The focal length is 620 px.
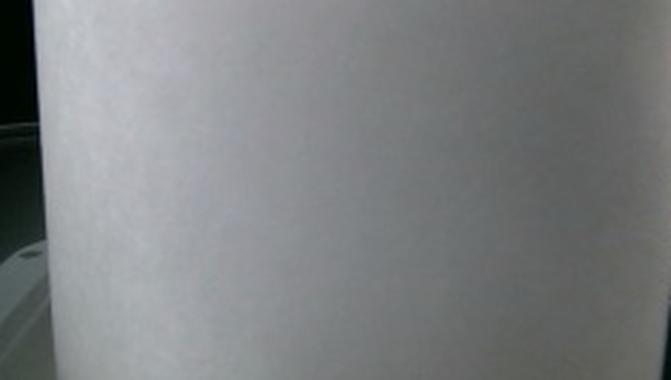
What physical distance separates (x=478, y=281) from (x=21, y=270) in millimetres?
62

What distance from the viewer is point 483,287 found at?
53 millimetres

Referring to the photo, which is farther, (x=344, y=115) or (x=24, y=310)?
(x=24, y=310)

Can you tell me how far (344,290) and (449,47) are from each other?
2.1 centimetres

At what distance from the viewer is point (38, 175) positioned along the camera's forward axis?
1.129 metres

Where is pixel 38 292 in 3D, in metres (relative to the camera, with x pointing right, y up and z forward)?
(-0.038, -0.013, 0.076)

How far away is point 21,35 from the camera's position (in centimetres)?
109.4

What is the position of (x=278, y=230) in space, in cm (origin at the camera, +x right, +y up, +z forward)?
(-0.5, -0.3, 5.1)

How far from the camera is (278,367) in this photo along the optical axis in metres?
0.053

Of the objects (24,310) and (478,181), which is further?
(24,310)

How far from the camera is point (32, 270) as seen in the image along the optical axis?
81 mm

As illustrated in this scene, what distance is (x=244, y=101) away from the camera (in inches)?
1.98

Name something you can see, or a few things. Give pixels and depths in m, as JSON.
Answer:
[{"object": "cup", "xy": [364, 230], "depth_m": 0.051}]

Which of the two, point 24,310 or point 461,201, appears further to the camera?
point 24,310

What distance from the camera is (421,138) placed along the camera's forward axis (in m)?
0.051

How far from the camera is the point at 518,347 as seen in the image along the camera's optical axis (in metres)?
0.055

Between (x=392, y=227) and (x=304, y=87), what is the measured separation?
1.3 centimetres
